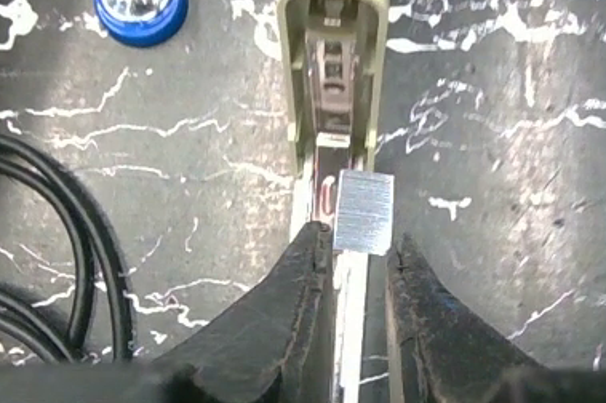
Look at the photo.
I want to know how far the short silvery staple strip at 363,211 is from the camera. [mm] 150 millimeters
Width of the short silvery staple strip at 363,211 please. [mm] 12 millimeters
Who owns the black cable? Can't tell from the photo
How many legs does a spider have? Eight legs
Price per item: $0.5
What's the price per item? Each item costs $0.5.
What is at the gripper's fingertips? A short strip of silvery staples
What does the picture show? Two dark gripper fingers hold a short silvery staple strip over an open stapler on a dark marbled surface, with a black cable and a round blue object nearby.
